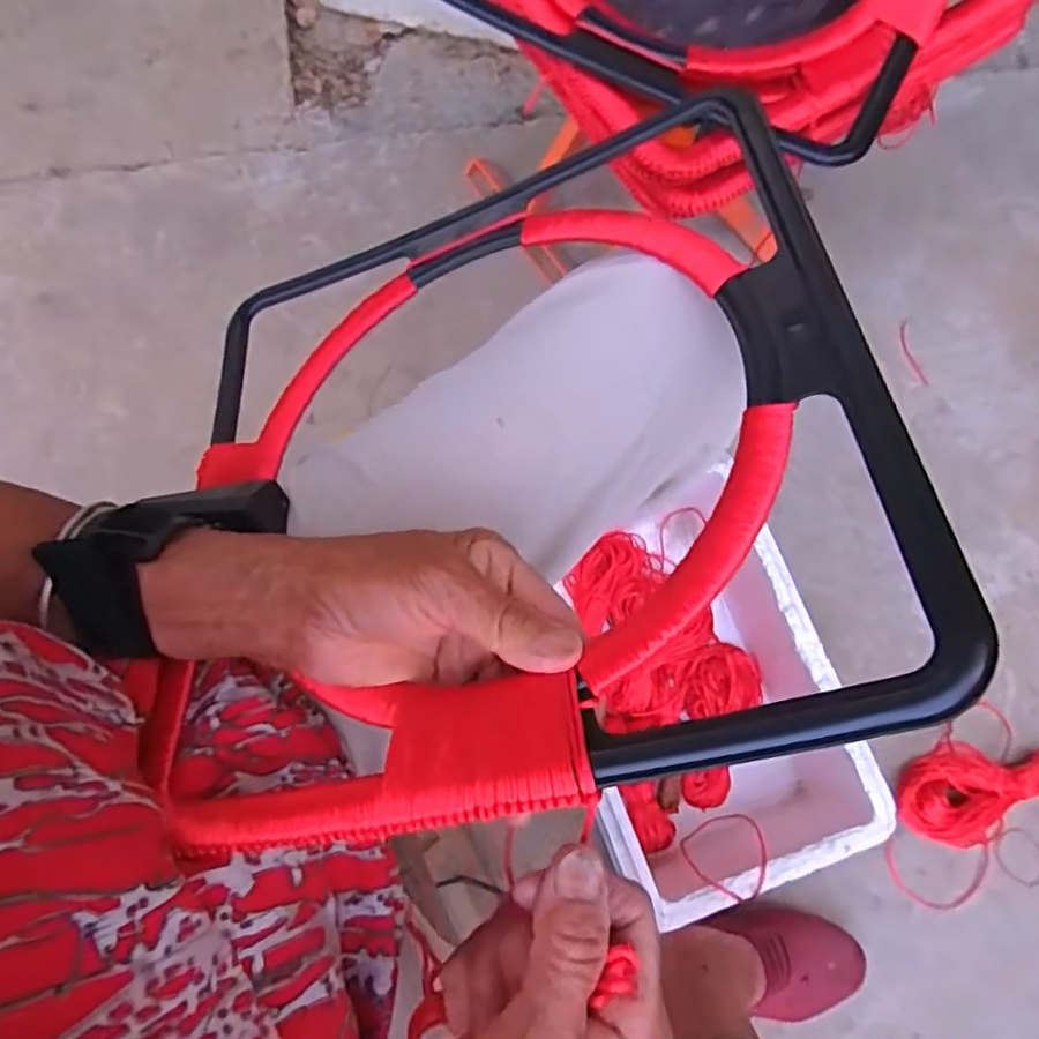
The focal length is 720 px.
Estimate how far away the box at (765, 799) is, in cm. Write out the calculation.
Endpoints: (632, 530), (792, 882)
Physical span ≈ 34.4 cm
Apparent span = √((792 - 632)² + (882 - 530)²) = 387 px
Depth = focal length × physical span / apparent span = 720 × 34.4 / 387 = 64.0 cm
